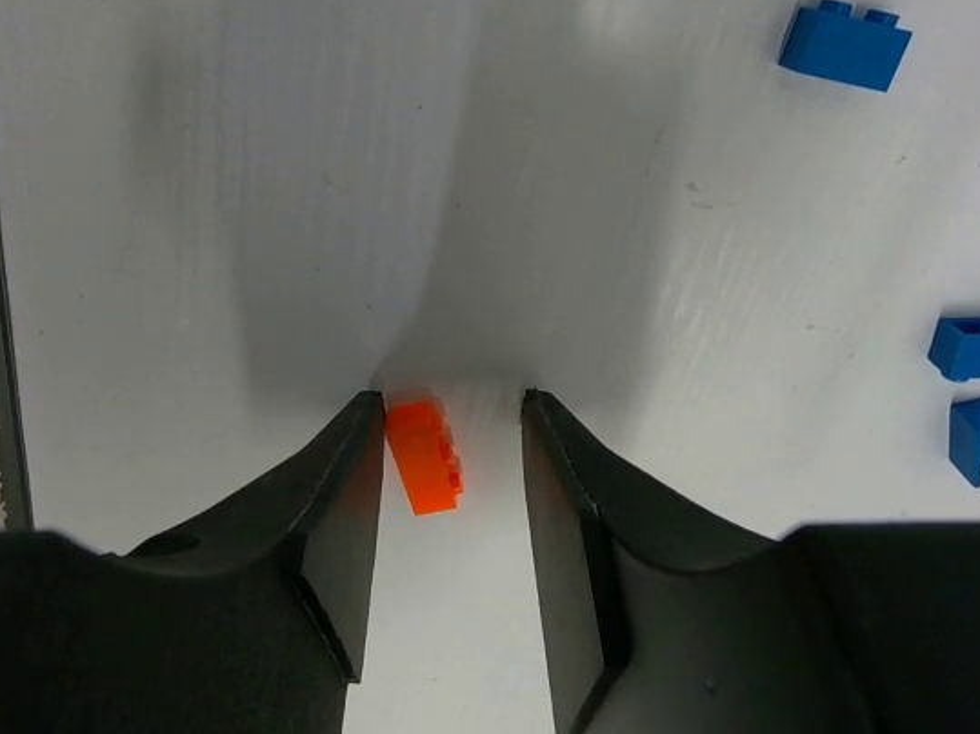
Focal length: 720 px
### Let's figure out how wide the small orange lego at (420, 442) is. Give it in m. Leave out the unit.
0.013

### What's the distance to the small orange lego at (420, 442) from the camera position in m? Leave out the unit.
0.152

